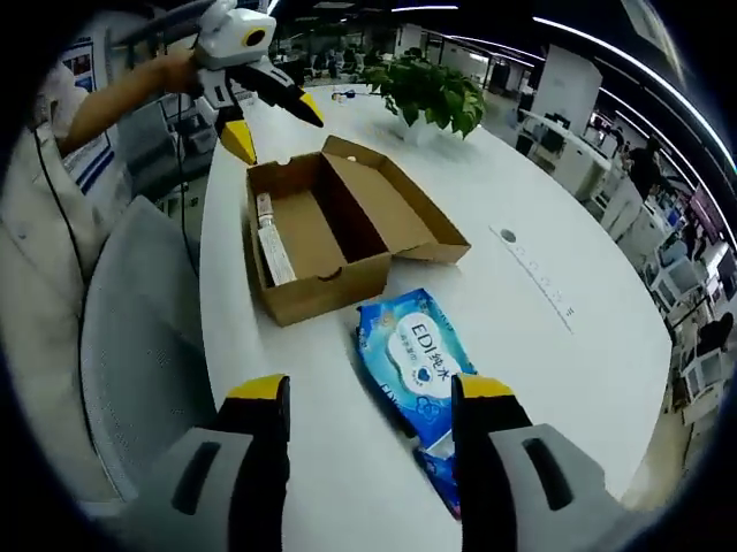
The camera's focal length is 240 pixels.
Depth-wise, the table seen at 553,345 or the potted plant seen at 432,92: which comes first?
A) the potted plant B) the table
B
Compute the depth of the shoe box seen at 334,230 in camera coordinates.
A) 0.418m B) 0.216m
A
Of the spot at 404,106 and the spot at 415,280, which one is farther from the camera?
A) the spot at 415,280 B) the spot at 404,106
B
Tell me how far into the scene the spot at 533,271 sits, measured from the camera.
A) 0.185m B) 0.406m
B
Let me check the distance from the potted plant seen at 432,92 to the spot at 415,280.
A) 1.087m B) 4.470m C) 0.536m D) 2.204m
C
